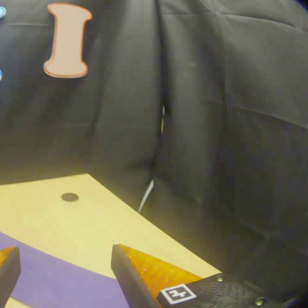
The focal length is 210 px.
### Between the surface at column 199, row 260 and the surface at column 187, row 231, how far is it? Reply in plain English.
The vector from the surface at column 187, row 231 to the surface at column 199, row 260 has a length of 32.5 centimetres.

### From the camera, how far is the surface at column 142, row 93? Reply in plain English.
From where the picture was taken, the surface at column 142, row 93 is about 70.1 centimetres away.

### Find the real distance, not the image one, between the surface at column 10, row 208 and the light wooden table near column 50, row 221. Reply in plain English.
The surface at column 10, row 208 and the light wooden table near column 50, row 221 are 11.7 centimetres apart.

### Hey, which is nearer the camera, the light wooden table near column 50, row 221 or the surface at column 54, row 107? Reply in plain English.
In the comparison between the light wooden table near column 50, row 221 and the surface at column 54, row 107, the closer to the camera is the light wooden table near column 50, row 221.

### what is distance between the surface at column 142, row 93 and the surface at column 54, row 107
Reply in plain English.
The surface at column 142, row 93 and the surface at column 54, row 107 are 31.4 centimetres apart.

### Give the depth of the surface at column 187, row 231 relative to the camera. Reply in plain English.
The range from the camera to the surface at column 187, row 231 is 69.0 centimetres.

